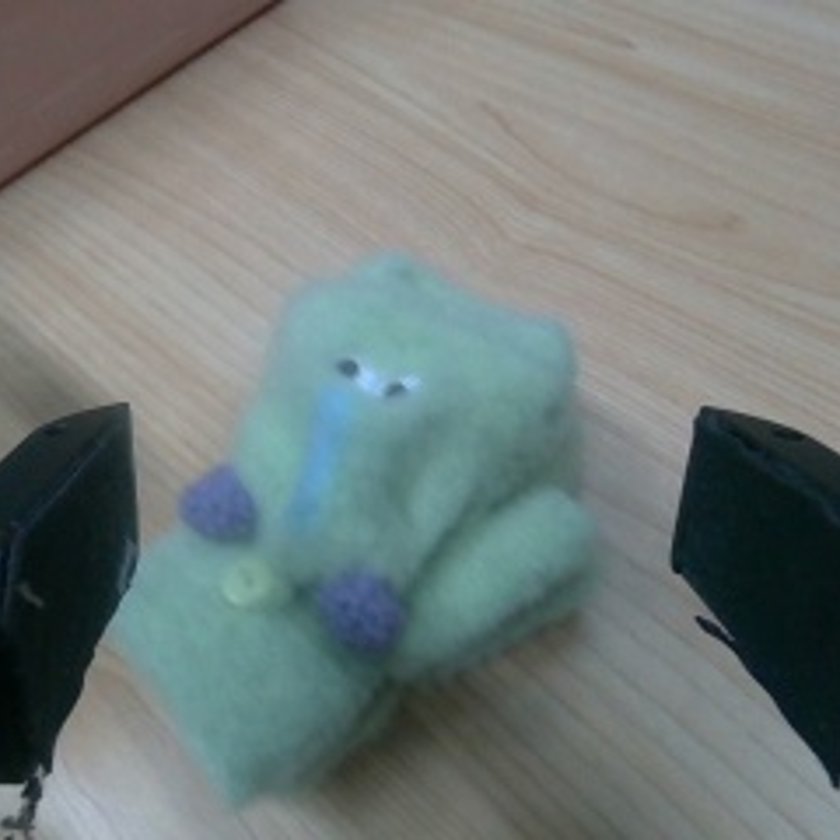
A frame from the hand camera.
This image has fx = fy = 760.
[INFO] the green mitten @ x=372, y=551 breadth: 7 centimeters
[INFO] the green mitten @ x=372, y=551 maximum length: 11 centimeters
